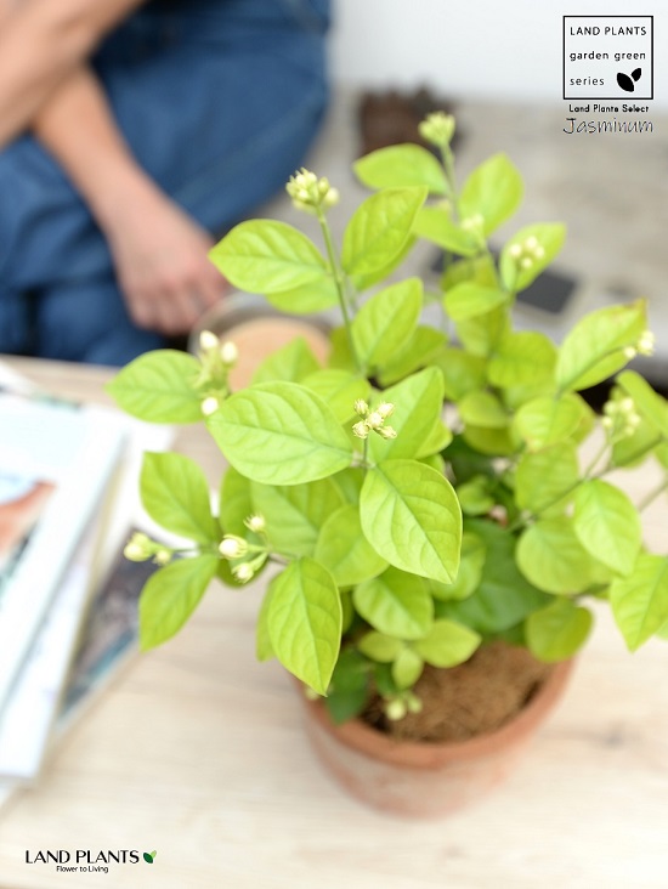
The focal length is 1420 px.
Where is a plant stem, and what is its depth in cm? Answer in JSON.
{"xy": [338, 284], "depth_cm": 70.5}
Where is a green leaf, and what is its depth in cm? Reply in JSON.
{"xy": [281, 435], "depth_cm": 66.6}
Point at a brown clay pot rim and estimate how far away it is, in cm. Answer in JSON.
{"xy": [445, 749], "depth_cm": 86.2}
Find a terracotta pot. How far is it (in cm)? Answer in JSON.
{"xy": [428, 763], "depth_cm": 86.9}
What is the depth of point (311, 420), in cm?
66.5
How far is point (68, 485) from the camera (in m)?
1.050
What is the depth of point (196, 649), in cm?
104.3
